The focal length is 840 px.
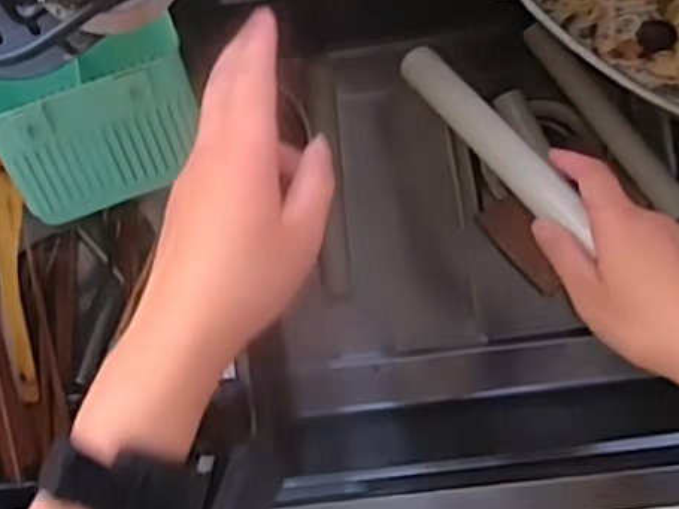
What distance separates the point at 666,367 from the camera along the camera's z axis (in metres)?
0.443

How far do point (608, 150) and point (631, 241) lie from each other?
317 mm

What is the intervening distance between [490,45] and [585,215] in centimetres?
31.2

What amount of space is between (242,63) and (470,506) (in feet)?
1.142

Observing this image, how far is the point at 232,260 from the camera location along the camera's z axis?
331 millimetres

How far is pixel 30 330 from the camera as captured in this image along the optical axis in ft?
1.994

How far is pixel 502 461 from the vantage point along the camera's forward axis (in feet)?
1.931

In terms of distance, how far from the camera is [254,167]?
0.342 m

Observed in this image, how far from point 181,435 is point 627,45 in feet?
1.524

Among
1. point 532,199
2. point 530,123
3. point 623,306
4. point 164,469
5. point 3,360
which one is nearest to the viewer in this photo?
point 164,469

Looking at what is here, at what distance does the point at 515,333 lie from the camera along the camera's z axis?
774 millimetres

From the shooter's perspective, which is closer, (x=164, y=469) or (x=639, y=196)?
(x=164, y=469)

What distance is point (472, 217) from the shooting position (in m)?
0.776

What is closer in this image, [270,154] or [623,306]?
[270,154]

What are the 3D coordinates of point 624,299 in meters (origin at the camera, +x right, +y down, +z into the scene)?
(0.140, 0.021, 0.451)

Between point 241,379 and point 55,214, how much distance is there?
0.580 ft

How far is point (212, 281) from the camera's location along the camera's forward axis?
1.077 feet

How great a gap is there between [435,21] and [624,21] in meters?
0.184

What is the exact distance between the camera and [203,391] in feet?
1.059

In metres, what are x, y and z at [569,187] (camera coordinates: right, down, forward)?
(0.130, -0.041, 0.508)

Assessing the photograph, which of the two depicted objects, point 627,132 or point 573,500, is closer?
point 573,500

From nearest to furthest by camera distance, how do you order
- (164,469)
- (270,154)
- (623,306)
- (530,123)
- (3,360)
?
(164,469) → (270,154) → (623,306) → (3,360) → (530,123)

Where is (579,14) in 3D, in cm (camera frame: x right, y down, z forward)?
(17.2, -17.7, 62.7)
